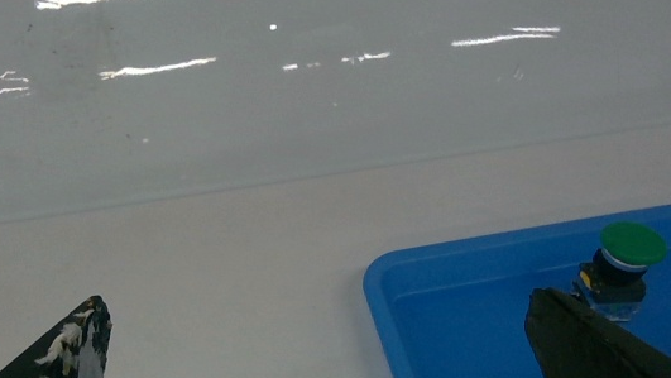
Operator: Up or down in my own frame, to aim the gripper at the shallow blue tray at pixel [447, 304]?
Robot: Move the gripper down.
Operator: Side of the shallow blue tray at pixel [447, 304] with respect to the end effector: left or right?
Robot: Should be right.
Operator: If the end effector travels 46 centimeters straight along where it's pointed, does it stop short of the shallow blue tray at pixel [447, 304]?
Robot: no
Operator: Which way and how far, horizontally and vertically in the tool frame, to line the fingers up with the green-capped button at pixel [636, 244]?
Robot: It's 0.230 meters right and 0.126 meters down.
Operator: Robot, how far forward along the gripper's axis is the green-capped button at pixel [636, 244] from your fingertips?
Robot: 0.200 meters from the fingertips.
